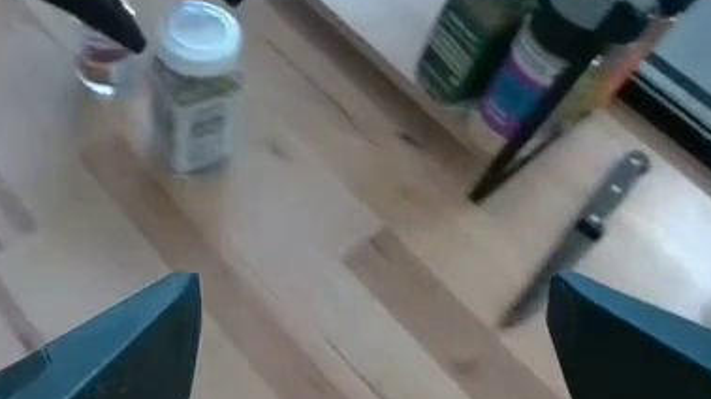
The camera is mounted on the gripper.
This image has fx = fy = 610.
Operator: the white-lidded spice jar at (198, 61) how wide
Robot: 1.8 in
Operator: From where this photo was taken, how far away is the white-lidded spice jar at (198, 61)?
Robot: 12.4 in
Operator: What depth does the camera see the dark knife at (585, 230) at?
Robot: 17.1 in
